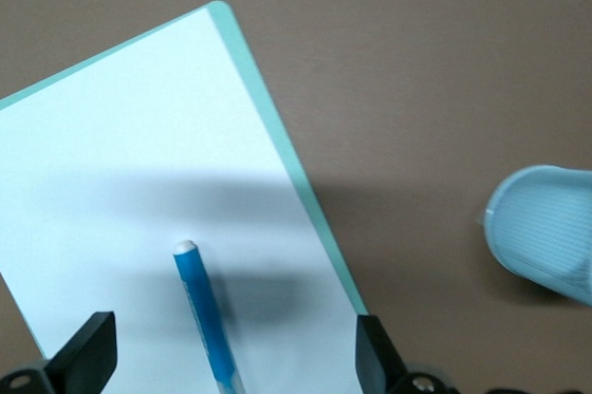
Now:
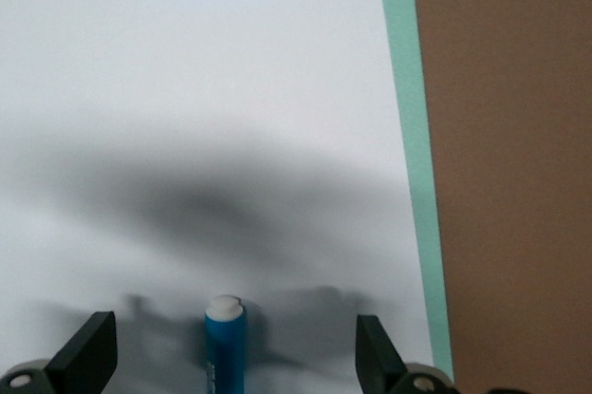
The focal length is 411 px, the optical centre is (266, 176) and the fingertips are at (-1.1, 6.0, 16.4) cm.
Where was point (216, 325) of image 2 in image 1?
[180, 257]
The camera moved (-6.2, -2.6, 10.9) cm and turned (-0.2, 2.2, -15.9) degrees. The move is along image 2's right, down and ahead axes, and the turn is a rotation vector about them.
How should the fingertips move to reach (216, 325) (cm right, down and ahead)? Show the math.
Same point in image 1: (180, 257)
Lens distortion: small
Without the rotation = (180, 257) rotated by (0.2, -2.2, 15.9) degrees = (145, 227)
Shift in y = 227 − 325 = -98 px
Pixels from centre = 227 − 176 = 51 px
Depth = (focal length × move down − pixels from centre × move ahead) ÷ shift = (411 × (-2.6) − 51 × 10.9) ÷ (-98) = (-1068.6 − 555.9) ÷ (-98) = -1624.5 ÷ (-98) = 16.6 cm
Right of the camera = (x − centre x) × depth ÷ focal length = (216 − 266) × 16.6 ÷ 411 = -2.0 cm
Down from the camera = (y − centre y) × depth ÷ focal length = (325 − 176) × 16.6 ÷ 411 = 6.0 cm
From the fingertips = (right, down, depth) − fingertips = (-2.0, 6.0, 16.6) − (-1.1, 6.0, 16.4) = (-0.9, 0.0, 0.2) cm
If I closed now, would that point be between the fingertips? yes
